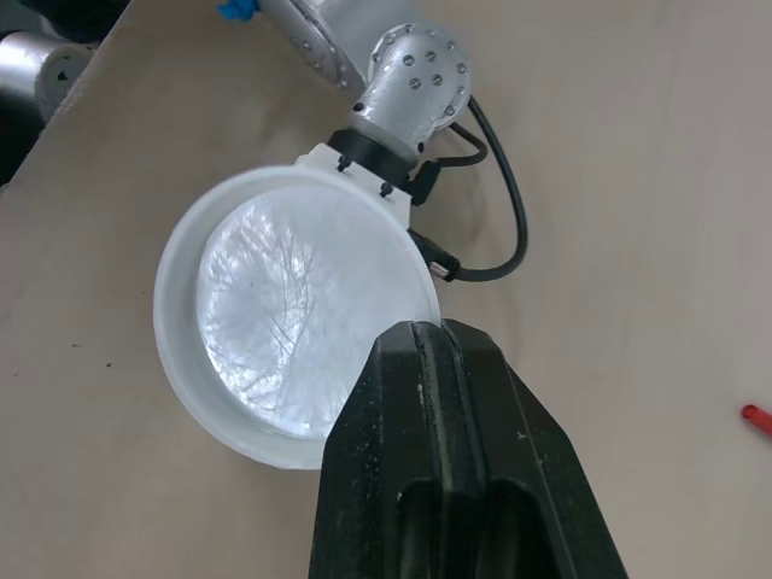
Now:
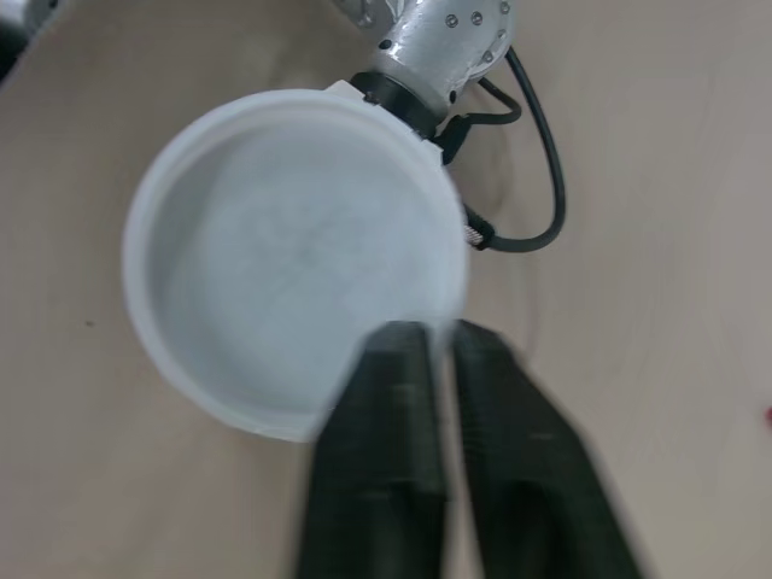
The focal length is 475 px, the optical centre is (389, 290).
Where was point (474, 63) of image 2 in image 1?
[438, 117]
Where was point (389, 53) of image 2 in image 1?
[362, 114]
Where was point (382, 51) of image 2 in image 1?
[357, 112]
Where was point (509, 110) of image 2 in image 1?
[477, 150]
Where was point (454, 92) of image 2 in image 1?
[421, 143]
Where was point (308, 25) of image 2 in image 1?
[292, 86]
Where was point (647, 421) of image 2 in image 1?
[624, 426]
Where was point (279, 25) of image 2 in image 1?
[267, 88]
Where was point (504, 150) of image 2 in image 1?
[476, 185]
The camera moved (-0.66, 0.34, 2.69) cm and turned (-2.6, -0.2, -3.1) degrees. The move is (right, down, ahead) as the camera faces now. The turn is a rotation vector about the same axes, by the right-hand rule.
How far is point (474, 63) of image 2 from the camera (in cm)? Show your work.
Same point in image 1: (438, 117)
Lens distortion: small
With the camera's turn undone = (438, 117) rotated by (2.6, 0.2, 3.1) degrees = (451, 95)
Disparity in y = 95 - 63 = 32 px
Pixels from centre = 95 - 290 = -195 px
Depth = (focal length · move down - pixels from centre · move ahead) / disparity = (475 · 0.34 - (-195) · 2.69) / 32 = (161.5 - (-524.55)) / 32 = 686.05 / 32 = 21.4 cm
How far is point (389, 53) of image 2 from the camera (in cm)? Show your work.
Same point in image 1: (362, 114)
Lens distortion: small
With the camera's turn undone = (362, 114) rotated by (2.6, 0.2, 3.1) degrees = (374, 88)
Disparity in y = 88 - 53 = 35 px
Pixels from centre = 88 - 290 = -202 px
Depth = (focal length · move down - pixels from centre · move ahead) / disparity = (475 · 0.34 - (-202) · 2.69) / 35 = (161.5 - (-543.38)) / 35 = 704.88 / 35 = 20.1 cm
